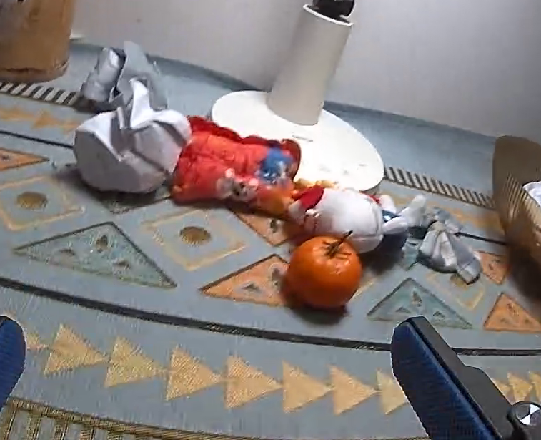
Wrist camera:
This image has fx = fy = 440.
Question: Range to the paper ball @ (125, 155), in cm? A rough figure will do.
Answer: about 23 cm

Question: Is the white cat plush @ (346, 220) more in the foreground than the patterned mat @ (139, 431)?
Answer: nope

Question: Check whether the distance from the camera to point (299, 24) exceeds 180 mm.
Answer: yep

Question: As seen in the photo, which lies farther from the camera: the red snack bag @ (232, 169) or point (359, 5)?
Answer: point (359, 5)

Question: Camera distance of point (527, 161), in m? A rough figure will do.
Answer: about 0.44 m

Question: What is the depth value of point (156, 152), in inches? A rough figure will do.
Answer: about 9 in

